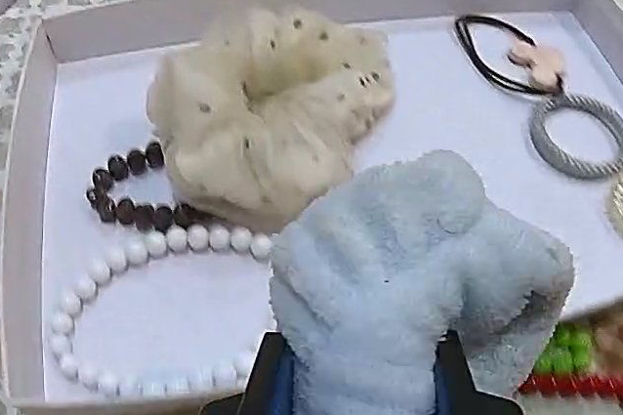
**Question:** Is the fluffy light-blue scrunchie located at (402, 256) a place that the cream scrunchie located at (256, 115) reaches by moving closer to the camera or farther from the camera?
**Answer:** closer

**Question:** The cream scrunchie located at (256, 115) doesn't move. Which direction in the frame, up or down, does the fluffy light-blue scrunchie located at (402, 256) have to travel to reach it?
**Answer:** up

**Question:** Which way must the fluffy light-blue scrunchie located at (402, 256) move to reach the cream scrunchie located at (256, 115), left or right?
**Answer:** left

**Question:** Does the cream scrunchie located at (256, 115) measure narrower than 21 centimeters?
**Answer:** yes

